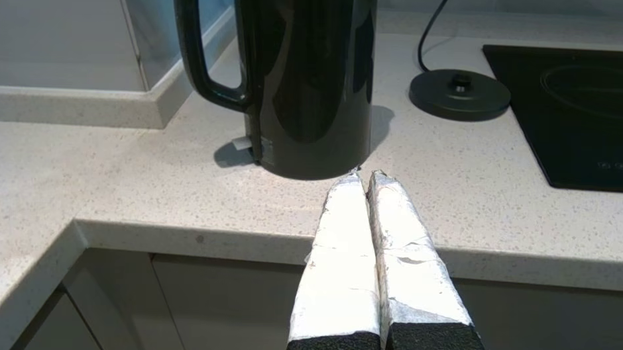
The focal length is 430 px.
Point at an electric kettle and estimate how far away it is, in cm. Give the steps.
Pixel: (307, 65)
Edge pixels: (186, 73), (373, 73)
Size in pixels = 373 - 186 = 187 px
Real size ≈ 16.7 cm
Distance from the camera = focal length · real size / size in pixels = 430 · 16.7 / 187 = 38.4 cm
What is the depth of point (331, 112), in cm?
39.7
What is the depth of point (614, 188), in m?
0.441
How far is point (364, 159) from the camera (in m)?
0.477
